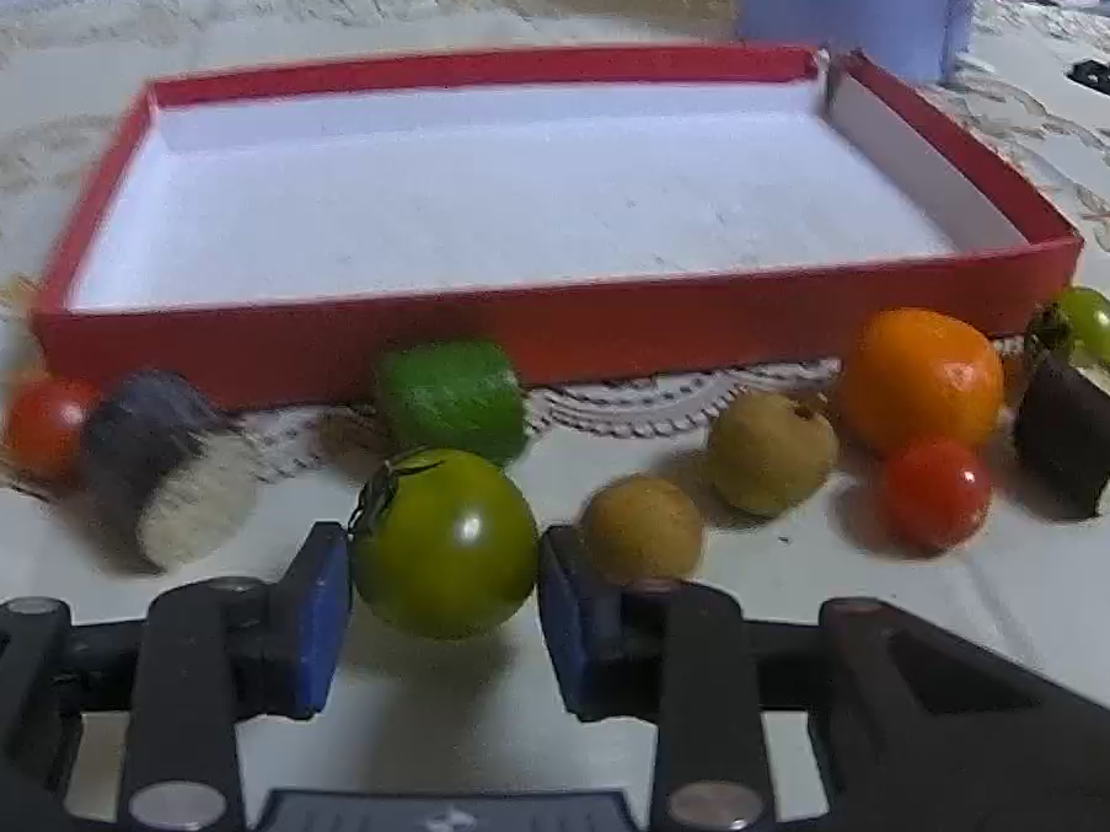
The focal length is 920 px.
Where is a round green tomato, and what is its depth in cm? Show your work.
Location: (443, 533)
Edges: (443, 449), (443, 638)
Size in pixels = 638 - 449 = 189 px
True size ≈ 3.1 cm
Distance from the camera = focal length * true size / size in pixels = 920 * 3.1 / 189 = 15.1 cm
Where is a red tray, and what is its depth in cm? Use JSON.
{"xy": [627, 207], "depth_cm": 32.9}
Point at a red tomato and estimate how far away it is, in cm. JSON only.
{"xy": [934, 484], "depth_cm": 18.3}
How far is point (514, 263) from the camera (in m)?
0.297
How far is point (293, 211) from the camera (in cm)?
32.9
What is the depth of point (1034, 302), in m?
0.251
